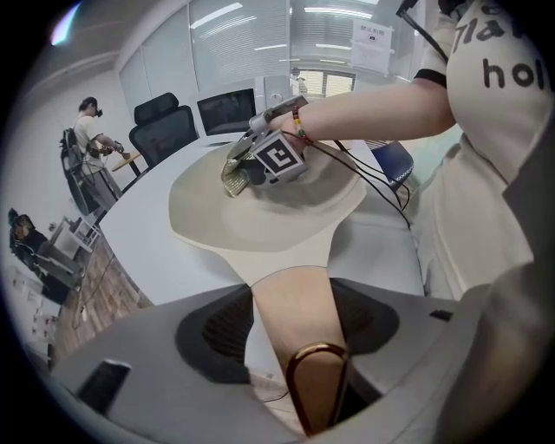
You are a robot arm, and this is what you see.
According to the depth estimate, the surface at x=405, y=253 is 18.4 cm from the camera.
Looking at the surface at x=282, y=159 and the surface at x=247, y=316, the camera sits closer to the surface at x=247, y=316.
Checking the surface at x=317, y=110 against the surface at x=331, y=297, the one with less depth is the surface at x=331, y=297.
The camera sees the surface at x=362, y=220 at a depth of 23.5 cm.
